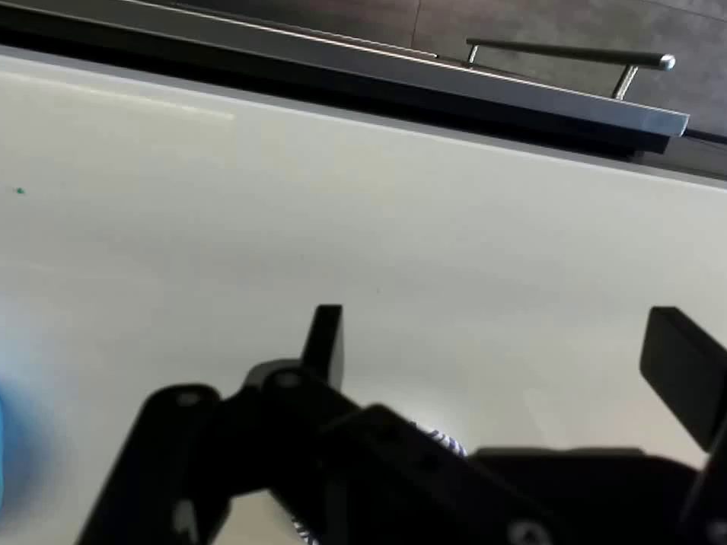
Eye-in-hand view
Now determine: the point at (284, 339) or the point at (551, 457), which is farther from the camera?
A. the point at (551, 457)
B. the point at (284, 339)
B
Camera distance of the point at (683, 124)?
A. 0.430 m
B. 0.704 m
A
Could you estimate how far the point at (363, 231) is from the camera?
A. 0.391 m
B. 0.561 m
A
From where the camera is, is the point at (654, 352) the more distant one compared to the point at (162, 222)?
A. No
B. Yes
A
